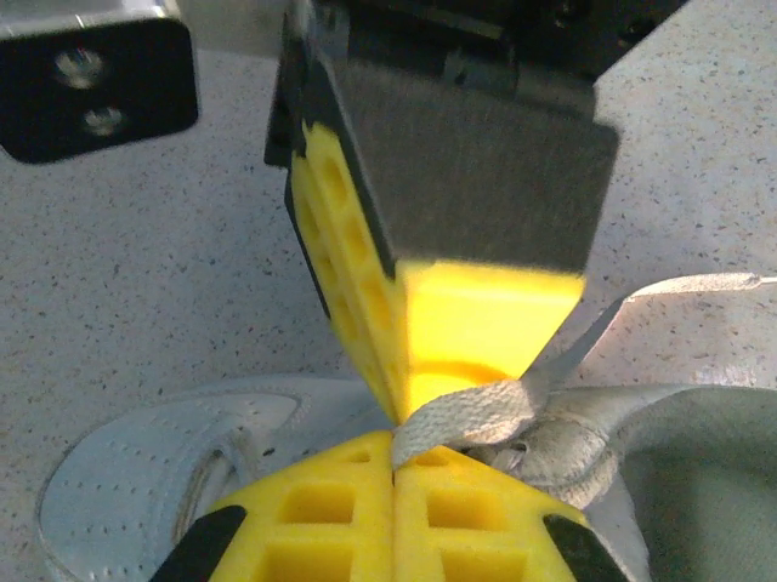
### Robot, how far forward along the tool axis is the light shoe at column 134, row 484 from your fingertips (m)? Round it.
0.04 m

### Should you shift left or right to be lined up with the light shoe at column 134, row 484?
left

